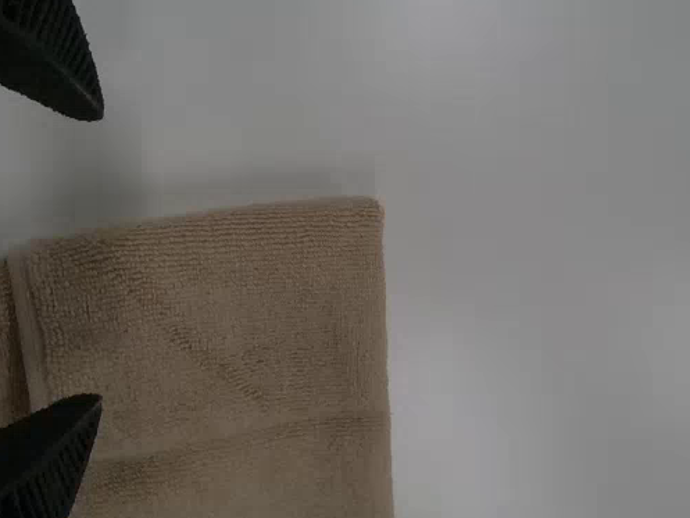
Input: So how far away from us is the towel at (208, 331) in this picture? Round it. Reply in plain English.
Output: I'd estimate 10 inches.
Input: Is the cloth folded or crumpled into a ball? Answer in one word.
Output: Folded
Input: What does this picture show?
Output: A brown cloth lies neatly on a plain pale grey surface, with two dark ridged gripper fingers at the left edge.
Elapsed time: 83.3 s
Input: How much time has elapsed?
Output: The elapsed time is 83.3 s.
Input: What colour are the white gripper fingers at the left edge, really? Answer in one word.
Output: Black
